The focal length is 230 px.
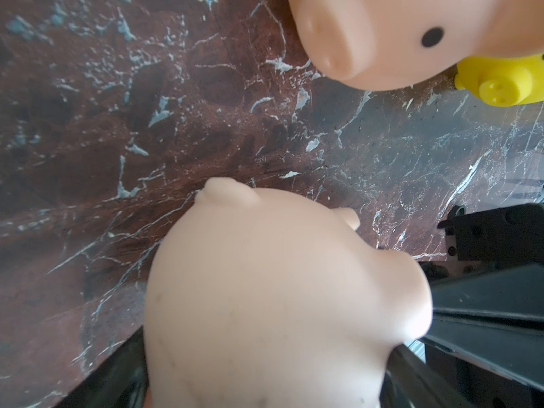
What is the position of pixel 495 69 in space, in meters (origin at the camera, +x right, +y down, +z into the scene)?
(0.177, -0.100, 0.192)

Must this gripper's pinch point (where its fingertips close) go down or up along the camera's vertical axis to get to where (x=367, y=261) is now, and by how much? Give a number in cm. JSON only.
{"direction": "up", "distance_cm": 3.1}

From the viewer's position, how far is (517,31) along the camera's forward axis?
85 mm

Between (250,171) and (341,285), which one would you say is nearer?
(341,285)

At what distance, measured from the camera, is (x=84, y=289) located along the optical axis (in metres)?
0.119

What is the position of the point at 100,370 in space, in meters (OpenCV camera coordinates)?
(-0.052, 0.047, 0.066)

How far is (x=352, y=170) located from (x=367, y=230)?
69mm

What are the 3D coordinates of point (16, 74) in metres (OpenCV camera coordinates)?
(-0.104, -0.049, 0.087)

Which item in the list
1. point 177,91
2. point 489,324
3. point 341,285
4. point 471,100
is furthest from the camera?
point 471,100

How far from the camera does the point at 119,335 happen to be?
135 millimetres

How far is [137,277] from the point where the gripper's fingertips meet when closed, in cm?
8.4

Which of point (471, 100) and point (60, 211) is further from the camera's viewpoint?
point (471, 100)

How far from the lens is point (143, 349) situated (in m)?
0.084

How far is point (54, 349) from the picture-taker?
119 millimetres

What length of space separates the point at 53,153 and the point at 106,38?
0.179ft

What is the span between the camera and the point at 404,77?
4.29 inches

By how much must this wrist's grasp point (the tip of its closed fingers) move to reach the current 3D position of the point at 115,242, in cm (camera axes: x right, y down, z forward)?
(-8.1, -3.1, 2.6)

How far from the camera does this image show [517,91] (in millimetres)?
191

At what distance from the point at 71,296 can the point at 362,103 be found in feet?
0.759

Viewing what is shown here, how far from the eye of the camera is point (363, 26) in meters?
0.089

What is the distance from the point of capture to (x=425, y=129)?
0.247m

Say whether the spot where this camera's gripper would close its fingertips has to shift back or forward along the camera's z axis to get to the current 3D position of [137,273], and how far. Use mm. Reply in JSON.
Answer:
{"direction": "forward", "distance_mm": 36}

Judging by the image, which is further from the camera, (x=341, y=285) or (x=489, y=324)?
(x=489, y=324)

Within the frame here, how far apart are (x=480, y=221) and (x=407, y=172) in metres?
0.125

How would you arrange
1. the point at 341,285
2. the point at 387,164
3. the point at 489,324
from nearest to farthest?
the point at 341,285
the point at 489,324
the point at 387,164

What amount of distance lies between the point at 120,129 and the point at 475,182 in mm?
441

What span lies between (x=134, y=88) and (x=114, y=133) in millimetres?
23
